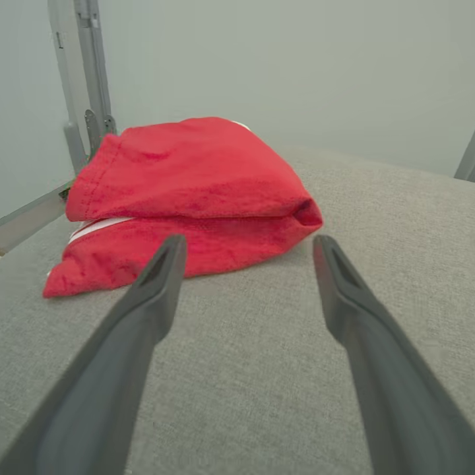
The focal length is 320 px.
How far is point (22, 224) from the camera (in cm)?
85.8
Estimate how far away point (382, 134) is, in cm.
76.1
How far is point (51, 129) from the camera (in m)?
0.840
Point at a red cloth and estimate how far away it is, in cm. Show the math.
Position in the image: (189, 175)
Endpoints: (67, 216), (300, 181)
Span in the image = sqrt((300 - 67)^2 + (216 - 181)^2) = 236 px
True span: about 18.7 cm
Depth = focal length * true span / span in the image = 320 * 18.7 / 236 = 25.4 cm
